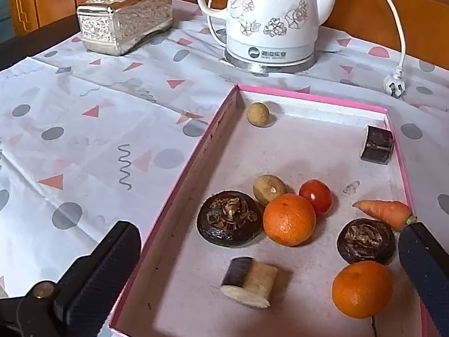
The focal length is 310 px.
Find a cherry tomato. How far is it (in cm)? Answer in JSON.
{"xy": [315, 190], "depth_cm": 24.1}
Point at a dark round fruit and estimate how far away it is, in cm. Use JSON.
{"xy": [230, 220], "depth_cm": 21.1}
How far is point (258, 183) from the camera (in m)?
0.249
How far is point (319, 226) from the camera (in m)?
0.241
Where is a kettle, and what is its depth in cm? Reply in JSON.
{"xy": [275, 11], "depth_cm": 40.8}
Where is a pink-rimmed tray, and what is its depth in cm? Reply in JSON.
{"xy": [171, 306], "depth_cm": 17.3}
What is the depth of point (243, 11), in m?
0.421
